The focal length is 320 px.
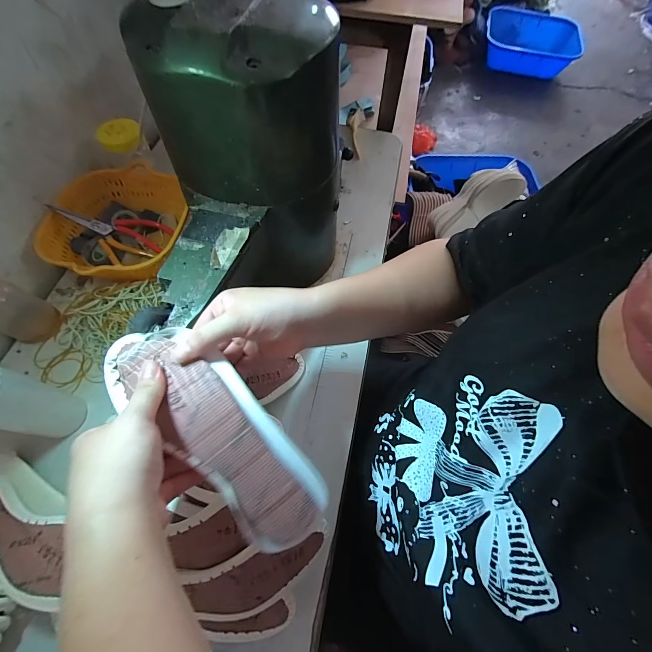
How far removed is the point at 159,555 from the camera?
165 millimetres

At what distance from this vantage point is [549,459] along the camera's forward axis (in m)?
0.17

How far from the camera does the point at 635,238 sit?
0.17 metres

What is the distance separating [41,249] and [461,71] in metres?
2.46

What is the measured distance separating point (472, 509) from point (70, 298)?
0.61m

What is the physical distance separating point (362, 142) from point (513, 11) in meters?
2.19

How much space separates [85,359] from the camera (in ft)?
1.49

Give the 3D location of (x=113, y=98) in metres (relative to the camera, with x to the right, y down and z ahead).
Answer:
(-0.393, -0.421, 0.585)

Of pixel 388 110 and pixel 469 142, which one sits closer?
pixel 388 110

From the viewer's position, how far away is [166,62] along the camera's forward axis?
10.18 inches

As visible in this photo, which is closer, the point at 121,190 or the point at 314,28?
the point at 314,28

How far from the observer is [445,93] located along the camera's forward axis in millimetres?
1898

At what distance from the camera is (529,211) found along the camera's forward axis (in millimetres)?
256

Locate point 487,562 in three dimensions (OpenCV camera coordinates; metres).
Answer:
(0.093, 0.137, 0.183)

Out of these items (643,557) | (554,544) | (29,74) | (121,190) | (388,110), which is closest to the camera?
(643,557)

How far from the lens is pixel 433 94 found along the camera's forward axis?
74.55 inches

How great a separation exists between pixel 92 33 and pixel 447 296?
0.69 metres

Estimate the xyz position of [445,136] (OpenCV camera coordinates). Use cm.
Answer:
(65.8, -104.6, 174.7)

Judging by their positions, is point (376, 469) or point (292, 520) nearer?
point (292, 520)

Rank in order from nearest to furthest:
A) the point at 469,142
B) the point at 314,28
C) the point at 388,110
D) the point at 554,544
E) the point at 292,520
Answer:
the point at 554,544, the point at 292,520, the point at 314,28, the point at 388,110, the point at 469,142

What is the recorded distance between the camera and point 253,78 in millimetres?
263

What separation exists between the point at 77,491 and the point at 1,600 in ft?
0.85

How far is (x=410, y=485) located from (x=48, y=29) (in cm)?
74.6
